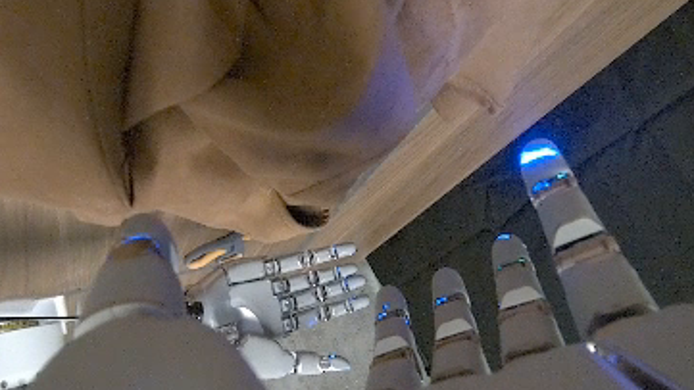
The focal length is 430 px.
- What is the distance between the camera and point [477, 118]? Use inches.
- 23.0 in
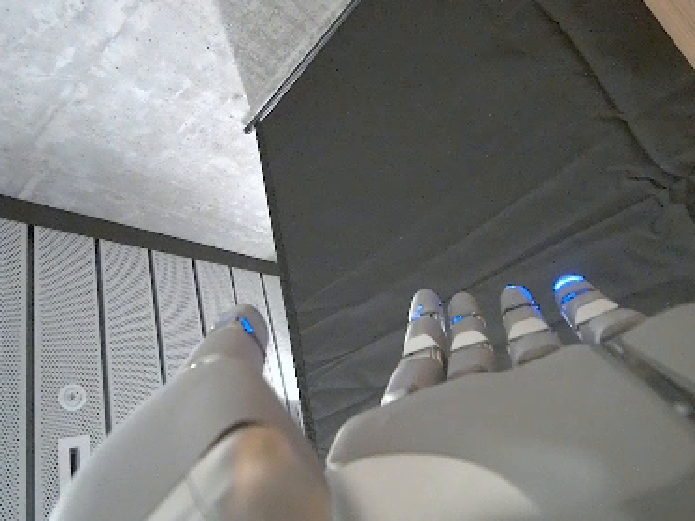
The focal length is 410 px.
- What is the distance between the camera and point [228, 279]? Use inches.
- 76.5 in
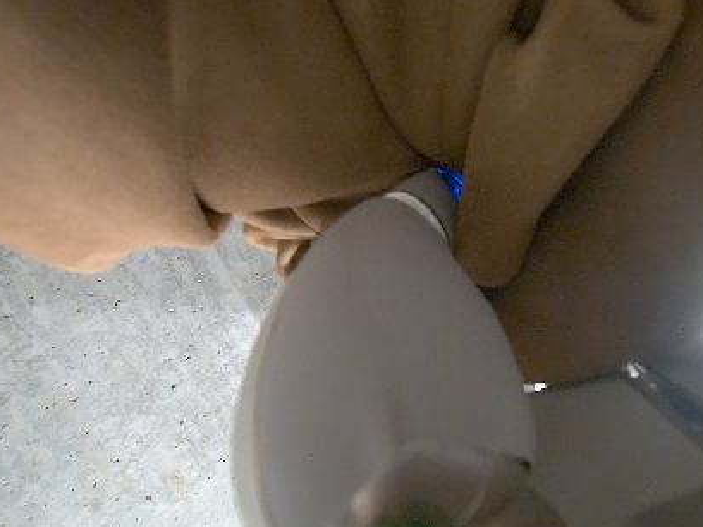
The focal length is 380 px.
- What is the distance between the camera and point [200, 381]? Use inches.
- 33.5 in
